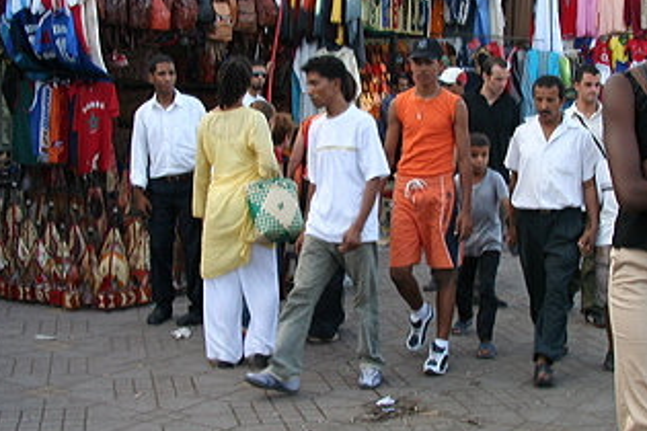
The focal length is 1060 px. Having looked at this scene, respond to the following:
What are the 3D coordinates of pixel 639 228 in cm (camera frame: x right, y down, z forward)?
(100, 4, 335)

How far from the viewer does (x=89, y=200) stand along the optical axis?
8966 mm

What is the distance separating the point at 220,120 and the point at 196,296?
1769mm

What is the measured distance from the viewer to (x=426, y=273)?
10280 millimetres

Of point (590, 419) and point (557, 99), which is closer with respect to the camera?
point (590, 419)

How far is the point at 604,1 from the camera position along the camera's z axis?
1413cm

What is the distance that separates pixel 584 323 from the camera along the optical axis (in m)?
8.12

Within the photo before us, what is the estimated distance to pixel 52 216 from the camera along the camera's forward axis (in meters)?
8.68

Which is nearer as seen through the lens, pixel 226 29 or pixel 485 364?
pixel 485 364

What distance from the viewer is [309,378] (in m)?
6.55

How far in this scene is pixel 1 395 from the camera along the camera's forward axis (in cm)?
617

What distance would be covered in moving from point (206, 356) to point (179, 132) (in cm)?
175

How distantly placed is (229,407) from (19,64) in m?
4.31

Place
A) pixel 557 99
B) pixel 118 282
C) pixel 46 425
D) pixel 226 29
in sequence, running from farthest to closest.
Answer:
pixel 226 29 > pixel 118 282 > pixel 557 99 > pixel 46 425

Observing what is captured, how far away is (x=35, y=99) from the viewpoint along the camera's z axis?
8953mm

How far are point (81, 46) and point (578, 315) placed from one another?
4.50m

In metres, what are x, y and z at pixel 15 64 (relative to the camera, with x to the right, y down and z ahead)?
(-2.61, -1.28, 9.06)

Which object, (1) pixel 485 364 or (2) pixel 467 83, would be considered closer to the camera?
(1) pixel 485 364

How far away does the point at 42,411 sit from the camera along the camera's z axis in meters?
5.85

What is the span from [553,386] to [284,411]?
1.66m

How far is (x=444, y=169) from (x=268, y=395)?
5.66 ft

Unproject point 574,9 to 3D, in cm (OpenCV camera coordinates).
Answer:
(328, -270, 1376)

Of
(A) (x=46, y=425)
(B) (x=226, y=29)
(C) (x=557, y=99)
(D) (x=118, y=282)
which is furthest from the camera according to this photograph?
(B) (x=226, y=29)
